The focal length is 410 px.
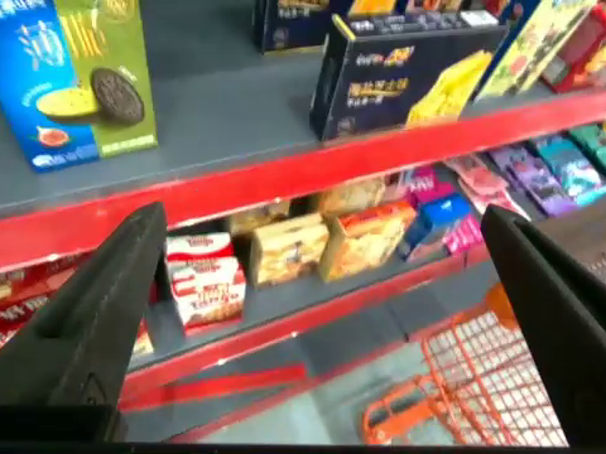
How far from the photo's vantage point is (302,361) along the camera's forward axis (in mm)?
1029

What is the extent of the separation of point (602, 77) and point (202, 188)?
50.0 cm

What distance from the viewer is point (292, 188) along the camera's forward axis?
382 millimetres

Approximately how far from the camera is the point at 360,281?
2.504ft

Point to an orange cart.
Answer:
(476, 377)

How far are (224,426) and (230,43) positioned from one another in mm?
866

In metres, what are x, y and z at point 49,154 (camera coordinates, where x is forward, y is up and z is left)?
(0.301, 0.053, 0.186)

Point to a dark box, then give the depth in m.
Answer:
(413, 69), 0.350 m

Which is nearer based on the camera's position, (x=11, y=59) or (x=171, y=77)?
(x=11, y=59)

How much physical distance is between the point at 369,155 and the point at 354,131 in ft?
0.11

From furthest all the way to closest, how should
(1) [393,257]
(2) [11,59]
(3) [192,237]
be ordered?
(1) [393,257] > (3) [192,237] > (2) [11,59]

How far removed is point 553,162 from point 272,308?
2.496 feet

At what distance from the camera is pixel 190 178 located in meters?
0.33

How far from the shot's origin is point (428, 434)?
106.0cm

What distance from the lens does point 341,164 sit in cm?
39.5

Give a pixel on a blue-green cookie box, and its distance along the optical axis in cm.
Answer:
[66, 76], 26.5 cm

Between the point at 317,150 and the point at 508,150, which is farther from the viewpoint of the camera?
the point at 508,150

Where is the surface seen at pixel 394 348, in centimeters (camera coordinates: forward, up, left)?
(110.8, -32.1, -24.0)

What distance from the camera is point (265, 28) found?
16.72 inches

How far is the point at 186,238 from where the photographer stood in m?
0.60
